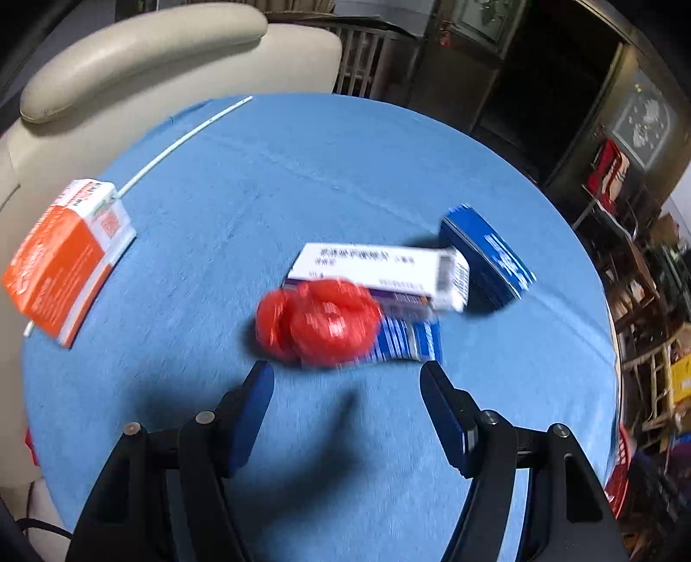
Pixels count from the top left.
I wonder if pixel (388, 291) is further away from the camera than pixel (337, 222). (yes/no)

no

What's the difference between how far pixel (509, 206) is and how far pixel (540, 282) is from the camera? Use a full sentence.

Relative to the camera, pixel (509, 206) is deeper than pixel (540, 282) by 80 millimeters.

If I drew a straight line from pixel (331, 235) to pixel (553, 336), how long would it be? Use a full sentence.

A straight line from pixel (331, 235) to pixel (553, 336) would be 254 millimeters long.

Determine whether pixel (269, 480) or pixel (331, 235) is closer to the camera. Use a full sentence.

In this photo, of pixel (269, 480) and pixel (331, 235), the one closer to the camera is pixel (269, 480).

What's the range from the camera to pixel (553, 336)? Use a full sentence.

Relative to the camera, pixel (553, 336) sits at a depth of 218 millimeters.

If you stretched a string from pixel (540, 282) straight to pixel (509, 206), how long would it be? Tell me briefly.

Pixel (540, 282) and pixel (509, 206) sit about 147 millimeters from each other.

